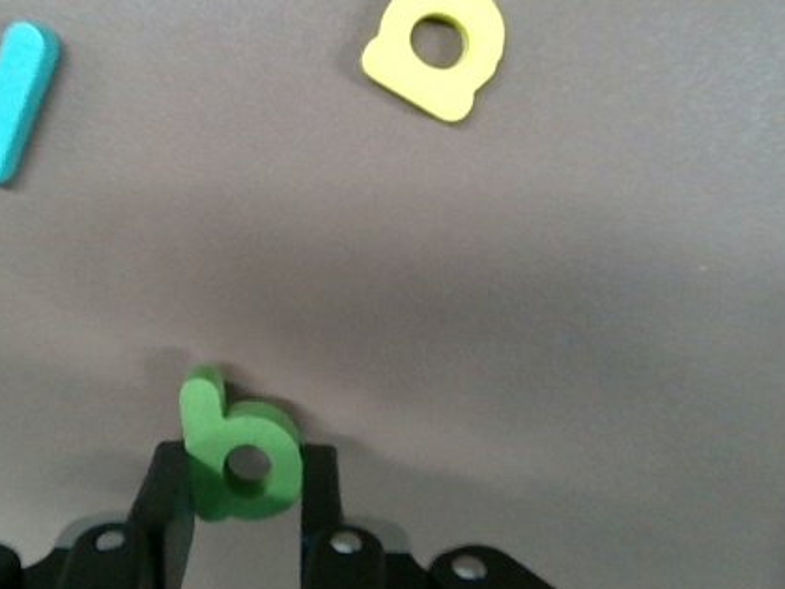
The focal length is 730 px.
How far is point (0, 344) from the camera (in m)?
0.165
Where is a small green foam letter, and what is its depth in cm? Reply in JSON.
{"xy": [236, 442], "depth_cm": 15.1}
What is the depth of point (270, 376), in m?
0.165
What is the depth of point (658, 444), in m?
0.166
